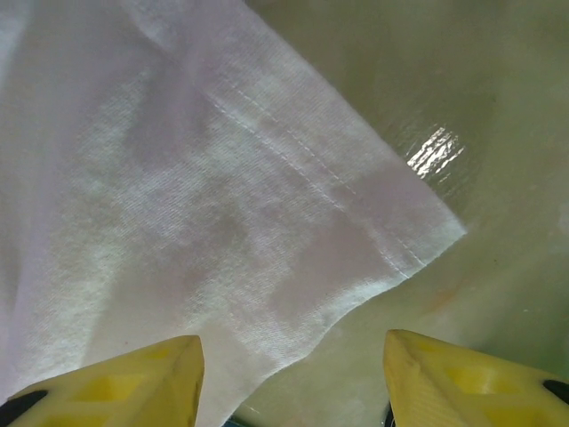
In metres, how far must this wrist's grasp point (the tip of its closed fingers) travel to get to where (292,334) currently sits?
0.02

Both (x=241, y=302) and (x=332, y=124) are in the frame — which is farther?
(x=241, y=302)

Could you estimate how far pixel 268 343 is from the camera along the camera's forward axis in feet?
0.37

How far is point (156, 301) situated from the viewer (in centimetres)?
11.0

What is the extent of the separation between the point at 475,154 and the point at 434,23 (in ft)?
0.11

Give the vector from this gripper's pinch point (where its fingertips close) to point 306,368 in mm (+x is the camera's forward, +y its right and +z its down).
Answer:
(24, 5, 16)

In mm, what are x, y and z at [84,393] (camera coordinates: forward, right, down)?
(66, -39, 35)

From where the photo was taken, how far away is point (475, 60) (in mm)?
81

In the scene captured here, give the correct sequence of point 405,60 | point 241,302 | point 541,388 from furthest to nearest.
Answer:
point 241,302 > point 405,60 > point 541,388

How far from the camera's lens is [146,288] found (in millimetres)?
108

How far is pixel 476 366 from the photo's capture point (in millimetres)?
70

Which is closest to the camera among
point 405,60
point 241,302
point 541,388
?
point 541,388

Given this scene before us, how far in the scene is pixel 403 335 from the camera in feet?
0.28

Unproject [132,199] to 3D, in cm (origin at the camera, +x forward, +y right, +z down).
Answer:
(9.8, -4.4, -0.4)

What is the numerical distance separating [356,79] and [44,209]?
9.5 centimetres

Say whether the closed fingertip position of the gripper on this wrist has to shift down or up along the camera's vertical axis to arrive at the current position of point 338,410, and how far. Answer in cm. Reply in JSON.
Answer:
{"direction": "down", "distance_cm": 3.4}

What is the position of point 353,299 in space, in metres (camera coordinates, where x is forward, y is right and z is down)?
(0.106, 0.020, 0.026)

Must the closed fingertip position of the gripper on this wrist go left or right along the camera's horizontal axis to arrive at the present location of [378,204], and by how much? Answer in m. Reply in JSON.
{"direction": "right", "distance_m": 0.023}

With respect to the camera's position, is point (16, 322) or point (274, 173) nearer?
point (274, 173)

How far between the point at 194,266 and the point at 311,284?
0.118 ft

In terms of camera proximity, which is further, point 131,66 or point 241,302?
point 241,302

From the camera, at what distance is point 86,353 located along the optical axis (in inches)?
4.68

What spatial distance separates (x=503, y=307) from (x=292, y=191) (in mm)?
74

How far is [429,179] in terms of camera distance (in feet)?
0.30

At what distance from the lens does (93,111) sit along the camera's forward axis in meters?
0.09

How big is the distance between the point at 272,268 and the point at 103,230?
0.05 metres
